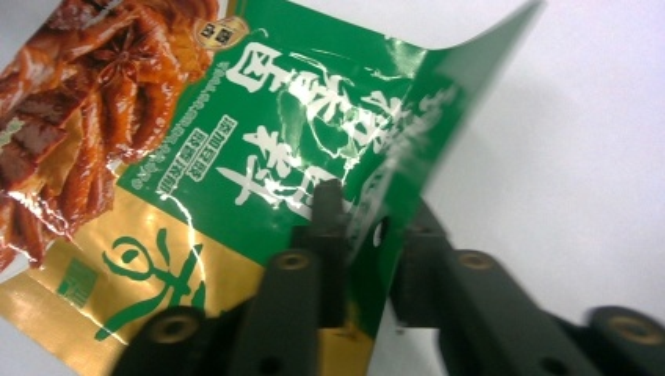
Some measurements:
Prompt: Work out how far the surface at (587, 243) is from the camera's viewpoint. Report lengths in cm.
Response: 11.8 cm.

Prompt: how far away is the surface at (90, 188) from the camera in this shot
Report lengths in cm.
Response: 12.5 cm.

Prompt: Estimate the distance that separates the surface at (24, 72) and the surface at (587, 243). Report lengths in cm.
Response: 24.4 cm.

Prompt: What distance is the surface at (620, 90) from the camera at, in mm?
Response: 138 mm.

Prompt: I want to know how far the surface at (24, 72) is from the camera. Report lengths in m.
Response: 0.155 m.

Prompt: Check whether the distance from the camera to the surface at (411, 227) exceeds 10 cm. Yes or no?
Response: No.

